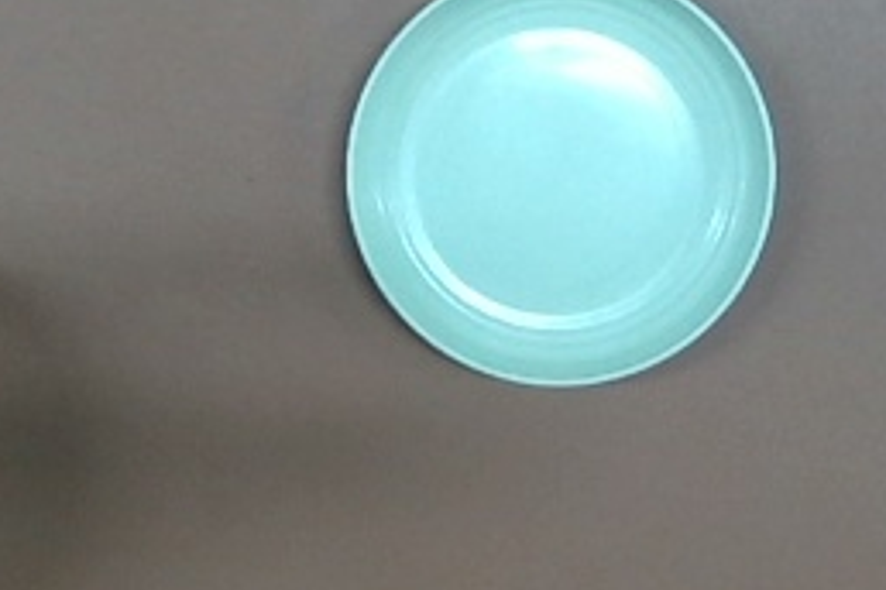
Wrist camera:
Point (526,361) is 17 mm above the table.
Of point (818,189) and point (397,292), point (818,189) is lower.
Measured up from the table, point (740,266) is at 24 mm.
